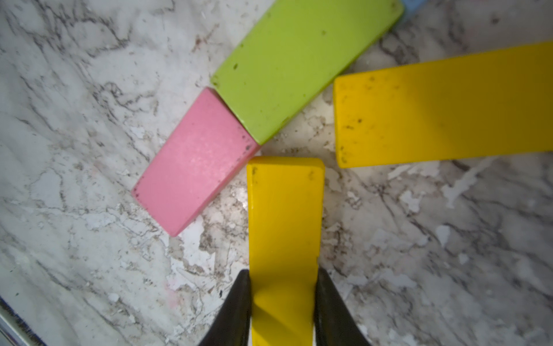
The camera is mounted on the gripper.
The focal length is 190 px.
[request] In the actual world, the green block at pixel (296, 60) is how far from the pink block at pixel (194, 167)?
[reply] 55mm
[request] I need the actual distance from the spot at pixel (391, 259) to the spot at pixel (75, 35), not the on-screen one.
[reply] 181mm
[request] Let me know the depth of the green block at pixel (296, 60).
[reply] 65mm
